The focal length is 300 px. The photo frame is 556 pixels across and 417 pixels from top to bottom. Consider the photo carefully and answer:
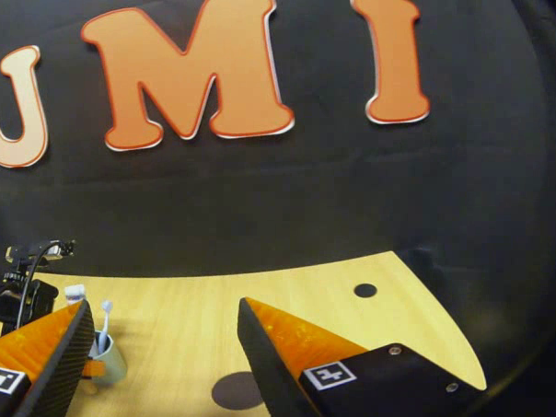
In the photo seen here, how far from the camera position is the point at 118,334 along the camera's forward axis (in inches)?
17.12

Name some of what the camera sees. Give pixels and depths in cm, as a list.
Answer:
- coaster [237,389]: 34.8 cm
- cup [113,368]: 32.6 cm

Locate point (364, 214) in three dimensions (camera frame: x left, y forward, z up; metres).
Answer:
(-0.189, 0.627, -0.019)

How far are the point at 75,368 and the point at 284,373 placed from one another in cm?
8.7

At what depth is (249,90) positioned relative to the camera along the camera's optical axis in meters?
0.49

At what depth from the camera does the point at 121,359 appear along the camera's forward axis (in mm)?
352

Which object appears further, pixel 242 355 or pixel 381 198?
pixel 381 198

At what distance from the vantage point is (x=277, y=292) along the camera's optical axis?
1.912ft

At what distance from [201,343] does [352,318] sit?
26.2 cm

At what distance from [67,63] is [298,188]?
551 mm

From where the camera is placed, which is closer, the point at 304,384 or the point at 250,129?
the point at 304,384

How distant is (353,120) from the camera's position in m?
0.54

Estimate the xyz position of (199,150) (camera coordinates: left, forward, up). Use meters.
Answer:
(0.144, 0.530, 0.123)

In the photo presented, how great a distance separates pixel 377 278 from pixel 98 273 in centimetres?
65.7

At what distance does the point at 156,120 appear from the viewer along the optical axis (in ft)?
1.61

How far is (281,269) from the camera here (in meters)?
0.67

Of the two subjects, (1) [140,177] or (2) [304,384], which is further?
(1) [140,177]

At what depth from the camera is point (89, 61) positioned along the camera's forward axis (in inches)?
16.50
